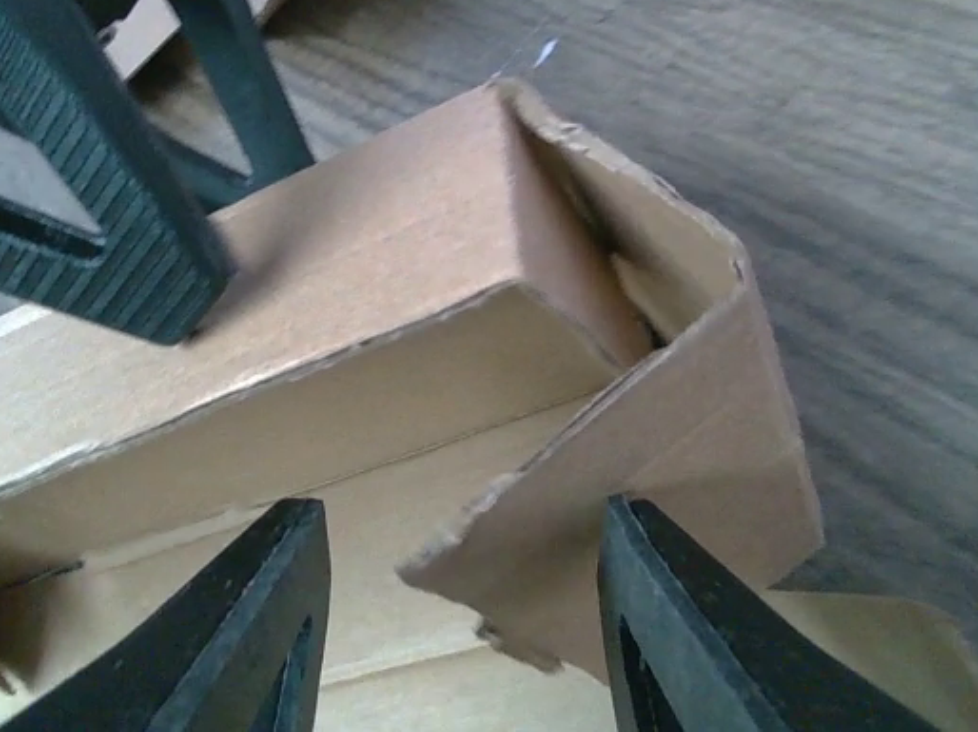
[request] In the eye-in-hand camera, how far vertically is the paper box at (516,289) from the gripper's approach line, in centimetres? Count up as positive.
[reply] 3.4
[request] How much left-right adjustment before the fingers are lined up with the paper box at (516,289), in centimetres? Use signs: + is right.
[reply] 0.6
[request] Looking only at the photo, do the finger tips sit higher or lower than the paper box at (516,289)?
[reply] lower
